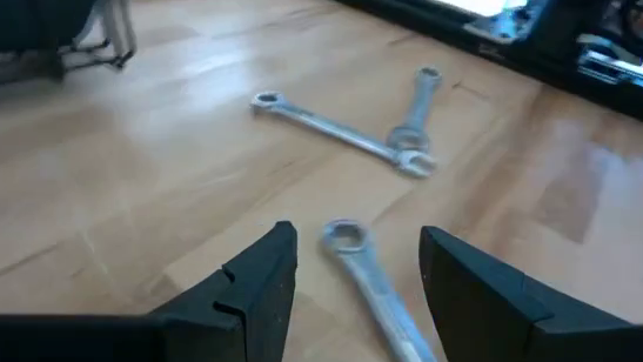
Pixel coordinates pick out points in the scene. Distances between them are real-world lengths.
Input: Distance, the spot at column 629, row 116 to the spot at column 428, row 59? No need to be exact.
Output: My estimate is 194 millimeters.
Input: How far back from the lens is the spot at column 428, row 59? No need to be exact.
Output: I'd estimate 398 millimeters.
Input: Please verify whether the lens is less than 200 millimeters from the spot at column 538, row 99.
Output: no
